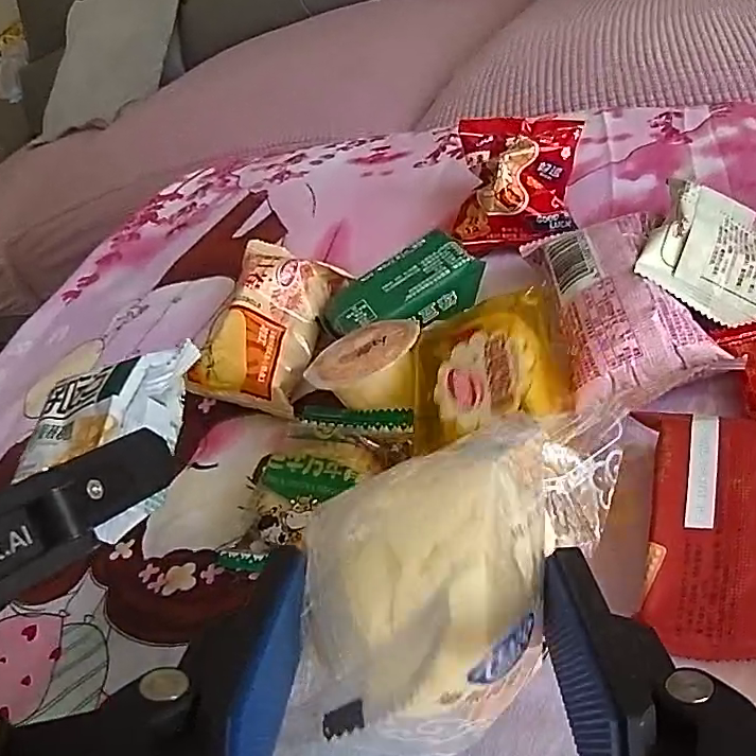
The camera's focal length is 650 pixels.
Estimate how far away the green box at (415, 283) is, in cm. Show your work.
Physical size ≈ 7.5 cm
Edges: (325, 319), (478, 258)
Apparent size = √((478 - 325)² + (319 - 258)²) = 165 px
Distance from the camera = focal length × physical size / apparent size = 650 × 7.5 / 165 = 29.5 cm
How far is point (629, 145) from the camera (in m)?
0.352
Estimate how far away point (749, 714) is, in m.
0.068
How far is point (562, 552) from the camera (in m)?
0.115
